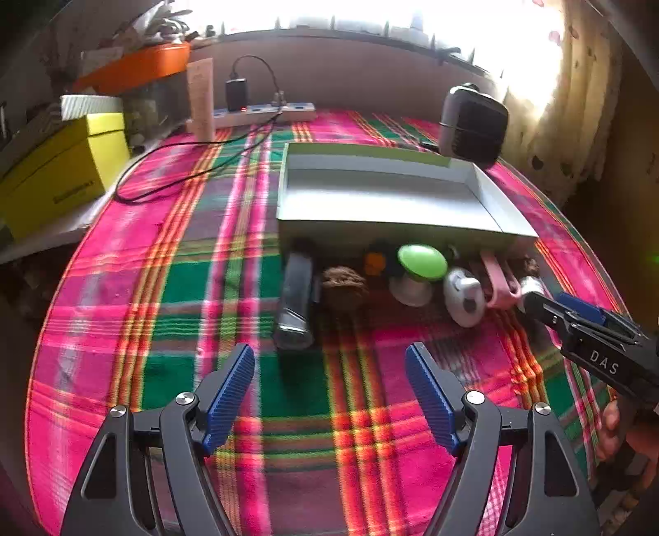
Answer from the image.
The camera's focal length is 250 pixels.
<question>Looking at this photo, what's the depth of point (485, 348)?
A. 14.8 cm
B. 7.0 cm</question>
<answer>A</answer>
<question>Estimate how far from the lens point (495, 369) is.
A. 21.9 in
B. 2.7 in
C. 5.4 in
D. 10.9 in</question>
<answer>C</answer>
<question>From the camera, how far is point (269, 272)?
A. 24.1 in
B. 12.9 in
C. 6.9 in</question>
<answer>C</answer>
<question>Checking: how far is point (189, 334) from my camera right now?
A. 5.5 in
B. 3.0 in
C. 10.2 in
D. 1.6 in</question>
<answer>A</answer>
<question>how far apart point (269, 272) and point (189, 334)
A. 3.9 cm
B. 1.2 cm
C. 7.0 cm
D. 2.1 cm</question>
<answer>C</answer>
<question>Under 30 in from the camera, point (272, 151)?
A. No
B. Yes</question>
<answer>B</answer>
